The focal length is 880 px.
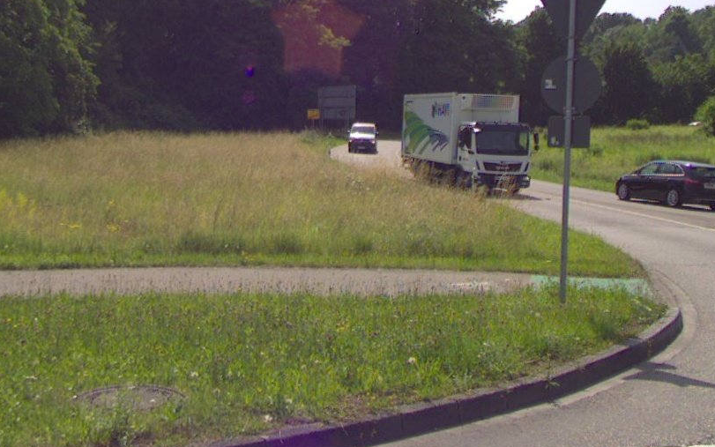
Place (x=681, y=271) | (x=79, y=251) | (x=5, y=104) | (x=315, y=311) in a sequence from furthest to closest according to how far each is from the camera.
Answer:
(x=5, y=104), (x=681, y=271), (x=79, y=251), (x=315, y=311)

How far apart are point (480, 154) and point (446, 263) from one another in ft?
59.8

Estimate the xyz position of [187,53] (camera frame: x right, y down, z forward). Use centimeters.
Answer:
(-1538, -1477, 7717)

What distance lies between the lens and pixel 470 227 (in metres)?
14.7

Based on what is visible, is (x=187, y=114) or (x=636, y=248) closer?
(x=636, y=248)

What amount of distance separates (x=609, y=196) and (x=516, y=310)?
2532 cm

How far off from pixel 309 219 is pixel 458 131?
17.2 meters

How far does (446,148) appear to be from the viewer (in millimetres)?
33635

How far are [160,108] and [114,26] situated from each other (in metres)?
8.59

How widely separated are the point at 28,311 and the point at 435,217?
911 cm

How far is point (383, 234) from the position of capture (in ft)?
48.9

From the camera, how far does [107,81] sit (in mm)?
71346

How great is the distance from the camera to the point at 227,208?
16054 mm

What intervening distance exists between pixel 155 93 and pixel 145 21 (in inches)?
250

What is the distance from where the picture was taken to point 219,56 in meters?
77.4

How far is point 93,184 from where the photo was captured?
70.7 feet

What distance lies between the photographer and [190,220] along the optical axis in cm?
1449

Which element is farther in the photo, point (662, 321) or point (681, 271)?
point (681, 271)

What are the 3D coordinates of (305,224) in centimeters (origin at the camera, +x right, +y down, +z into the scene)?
(-103, 1, 1672)

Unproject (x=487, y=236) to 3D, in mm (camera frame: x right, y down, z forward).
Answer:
(2050, 190, 14614)

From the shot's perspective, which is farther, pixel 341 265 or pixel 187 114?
pixel 187 114

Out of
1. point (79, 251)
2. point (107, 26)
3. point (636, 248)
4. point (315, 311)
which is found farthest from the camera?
point (107, 26)

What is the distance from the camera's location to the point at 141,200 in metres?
18.6
